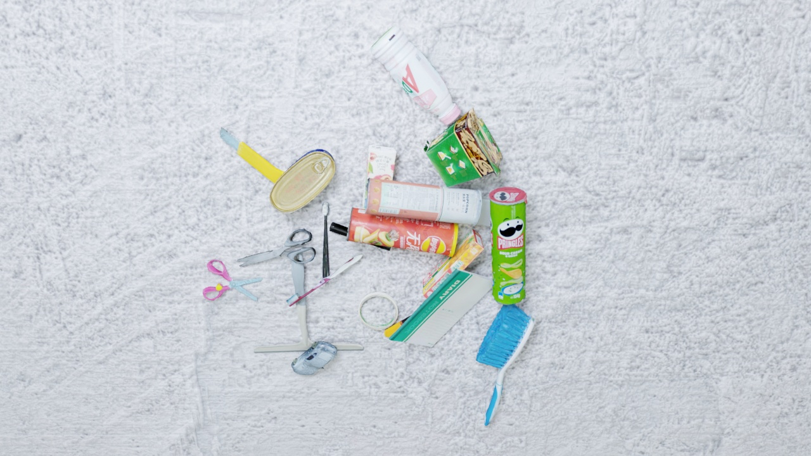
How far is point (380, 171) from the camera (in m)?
1.109
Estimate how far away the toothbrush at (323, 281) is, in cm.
120.8
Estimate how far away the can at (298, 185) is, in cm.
112.5
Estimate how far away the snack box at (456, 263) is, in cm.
117.6
